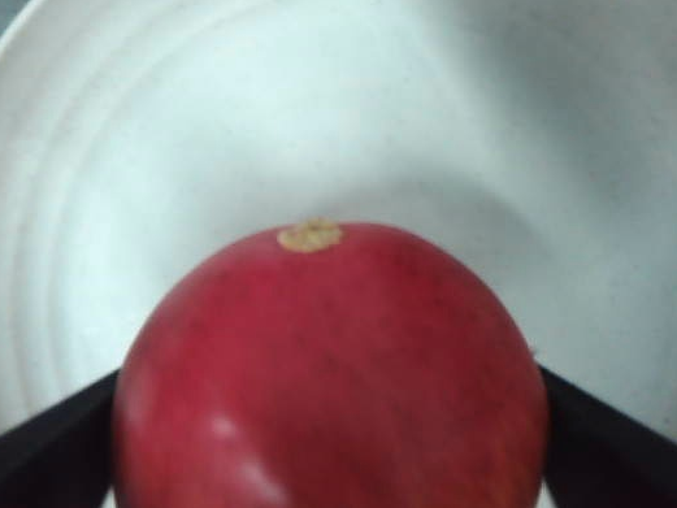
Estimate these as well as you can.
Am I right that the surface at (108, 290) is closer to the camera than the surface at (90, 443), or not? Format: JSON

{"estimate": false}

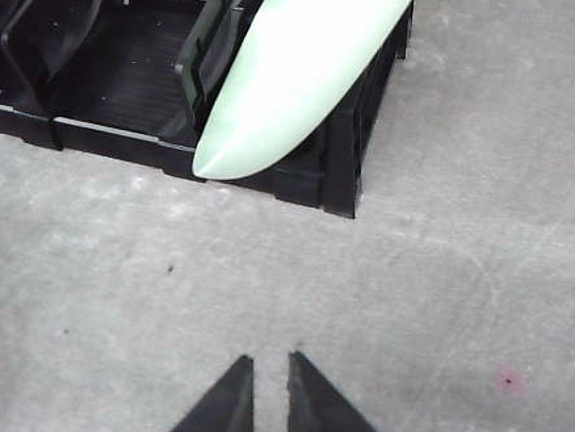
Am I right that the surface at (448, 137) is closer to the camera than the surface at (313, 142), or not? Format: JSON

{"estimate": false}

